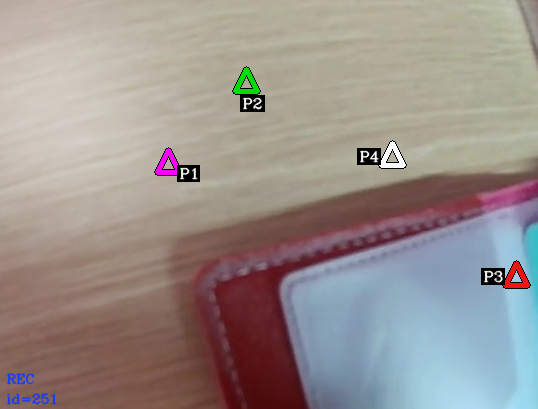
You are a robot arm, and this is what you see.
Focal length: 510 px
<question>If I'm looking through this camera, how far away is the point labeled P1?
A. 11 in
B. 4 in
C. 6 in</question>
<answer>B</answer>
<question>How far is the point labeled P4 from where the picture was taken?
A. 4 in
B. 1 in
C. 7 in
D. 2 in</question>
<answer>A</answer>
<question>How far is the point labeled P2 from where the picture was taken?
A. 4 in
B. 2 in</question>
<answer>A</answer>
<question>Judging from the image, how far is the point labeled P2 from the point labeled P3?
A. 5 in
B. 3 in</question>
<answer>B</answer>
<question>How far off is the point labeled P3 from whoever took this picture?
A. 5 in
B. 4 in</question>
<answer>B</answer>
